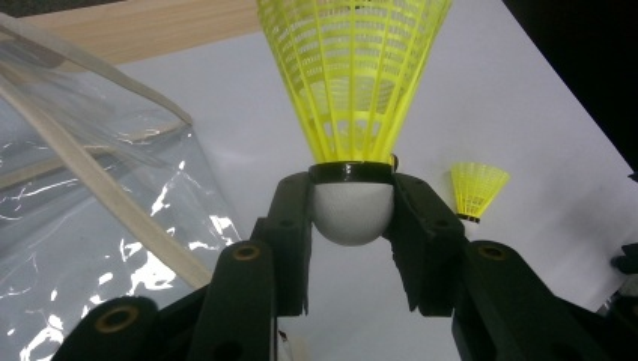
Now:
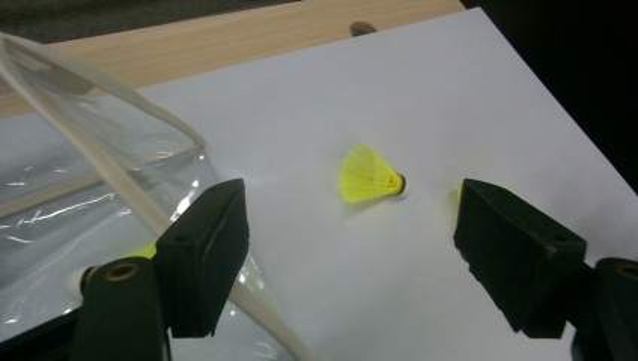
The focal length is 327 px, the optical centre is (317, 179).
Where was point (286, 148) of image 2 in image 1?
[276, 126]
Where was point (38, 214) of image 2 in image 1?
[23, 191]
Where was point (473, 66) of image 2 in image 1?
[474, 42]
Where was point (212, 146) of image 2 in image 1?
[200, 124]
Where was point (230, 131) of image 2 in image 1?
[219, 109]
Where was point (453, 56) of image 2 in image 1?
[454, 31]
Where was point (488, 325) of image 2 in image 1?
hidden
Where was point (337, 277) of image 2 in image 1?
[325, 257]
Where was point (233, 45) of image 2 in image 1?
[223, 19]
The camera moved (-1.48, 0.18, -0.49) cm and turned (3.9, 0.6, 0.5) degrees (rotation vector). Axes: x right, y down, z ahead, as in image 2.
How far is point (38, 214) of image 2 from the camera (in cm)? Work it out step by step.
Same point in image 1: (23, 191)
Lens distortion: small
Corrected for the turn = (23, 191) rotated by (-3.9, -0.6, -0.5) degrees = (15, 216)
Parallax in x = 15 - 38 = -23 px
Pixels from centre = 15 - 317 = -302 px
Depth = (focal length * move right - pixels from centre * move ahead) / parallax = (327 * (-1.48) - (-302) * (-0.49)) / (-23) = (-483.96 - 147.98) / (-23) = -631.94 / (-23) = 27.5 cm
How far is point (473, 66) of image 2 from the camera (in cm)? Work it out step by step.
Same point in image 1: (474, 42)
Lens distortion: small
Corrected for the turn = (474, 42) rotated by (-3.9, -0.6, -0.5) degrees = (465, 67)
Parallax in x = 465 - 473 = -8 px, too small to triangulate
Depth ~ 52.3 cm
